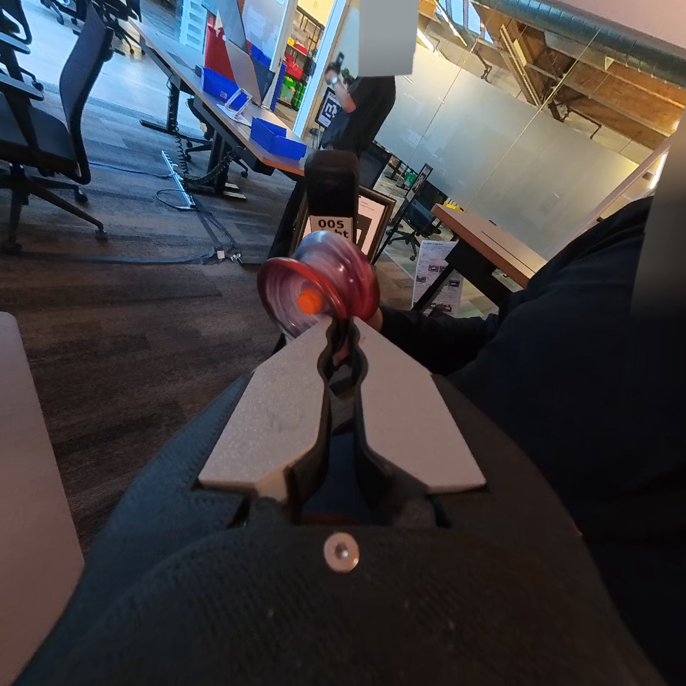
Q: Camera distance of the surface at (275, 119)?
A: about 97.8 in
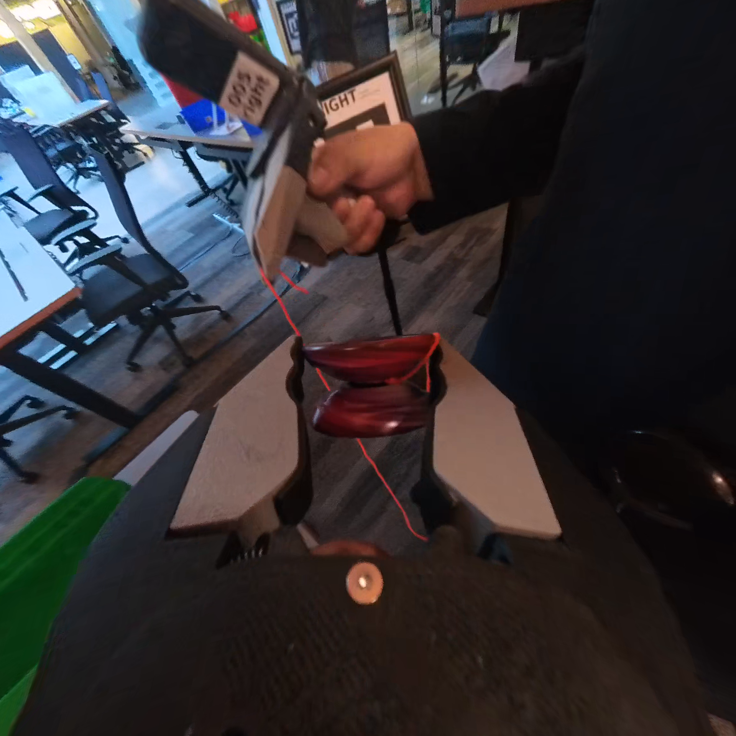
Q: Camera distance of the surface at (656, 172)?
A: about 5.7 in
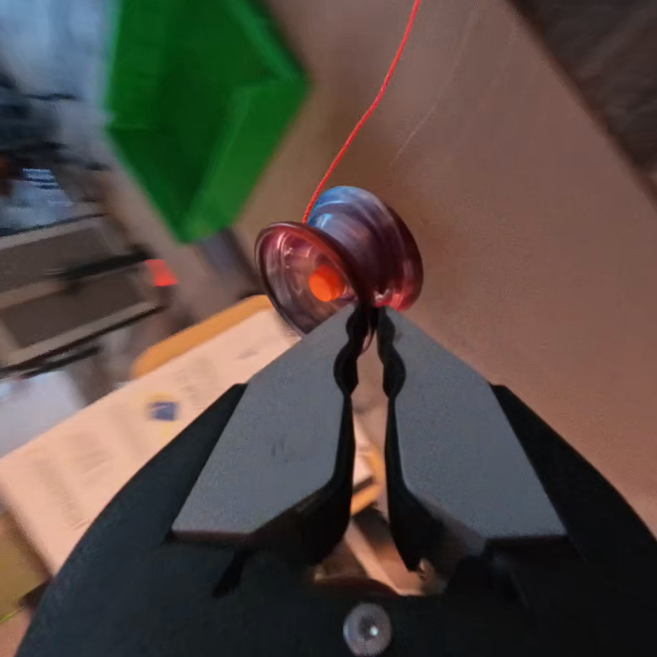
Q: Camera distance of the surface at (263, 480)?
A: about 2.9 in
